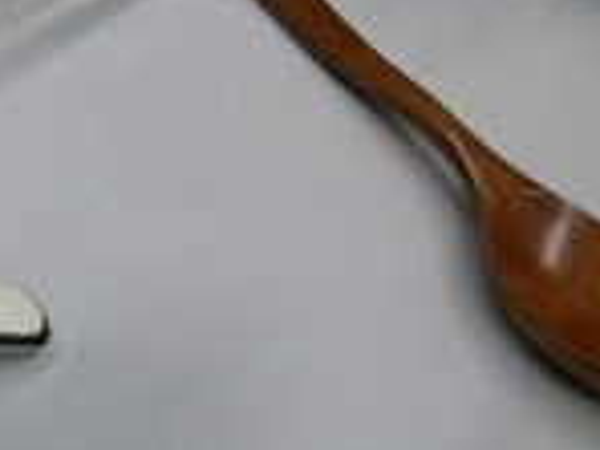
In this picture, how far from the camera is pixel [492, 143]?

It's about 23.2 centimetres away.

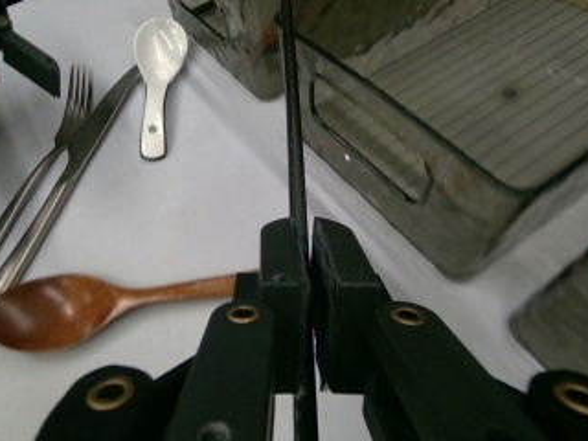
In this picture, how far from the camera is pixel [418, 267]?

It's about 20.9 centimetres away.

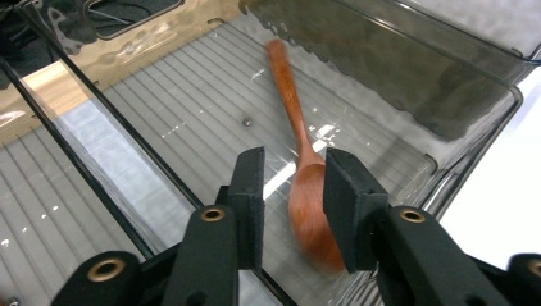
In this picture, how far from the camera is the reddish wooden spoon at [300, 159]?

It's about 19.3 centimetres away.

